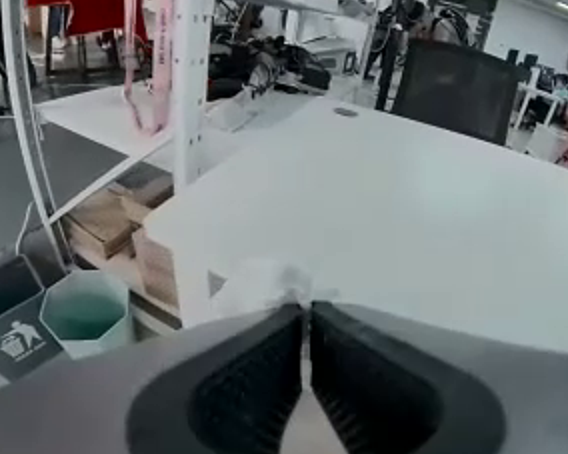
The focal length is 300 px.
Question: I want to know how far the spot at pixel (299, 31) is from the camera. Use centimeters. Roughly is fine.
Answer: Roughly 192 cm from the viewpoint.

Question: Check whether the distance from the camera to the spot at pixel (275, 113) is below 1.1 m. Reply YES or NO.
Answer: YES.

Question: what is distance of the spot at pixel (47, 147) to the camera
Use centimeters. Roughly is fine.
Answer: About 121 cm.

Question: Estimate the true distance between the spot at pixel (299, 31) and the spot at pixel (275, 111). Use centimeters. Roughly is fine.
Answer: Approximately 149 cm.

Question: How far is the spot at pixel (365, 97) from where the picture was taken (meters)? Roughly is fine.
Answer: Roughly 2.24 m from the viewpoint.

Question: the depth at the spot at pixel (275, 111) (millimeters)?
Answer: Maybe 901 mm.

